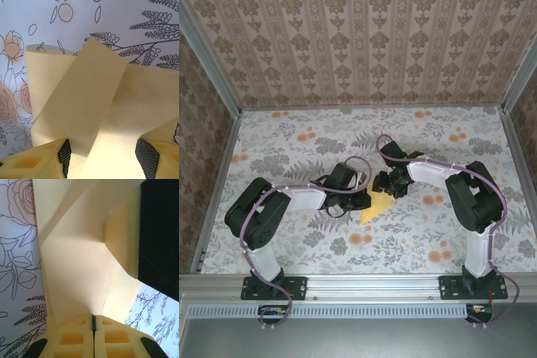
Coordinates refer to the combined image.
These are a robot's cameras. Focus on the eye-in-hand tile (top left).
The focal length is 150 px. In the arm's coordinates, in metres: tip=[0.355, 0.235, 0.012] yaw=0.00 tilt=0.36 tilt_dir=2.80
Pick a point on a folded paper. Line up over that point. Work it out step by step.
Folded paper: at (97, 93)
Spot straight below the gripper: (109, 142)
Error right in the picture ~ -0.006 m
Error up in the picture ~ 0.034 m
Picture right, in the arm's axes = (cos(yaw), sin(yaw)) = (cos(0.00), sin(0.00)) = (1.000, 0.000)
Picture up, in the arm's axes = (-sin(yaw), cos(yaw)) = (0.000, 1.000)
Move = error right * picture right + error up * picture up = -0.006 * (1.000, 0.000) + 0.034 * (0.000, 1.000) = (-0.006, 0.034) m
Target = tip + move = (0.355, 0.235) + (-0.006, 0.034) = (0.349, 0.269) m
Length of the move = sqrt((-0.006)**2 + 0.034**2) = 0.035 m
Lined up before the move (within 0.02 m)? 0.035 >= 0.02, so no
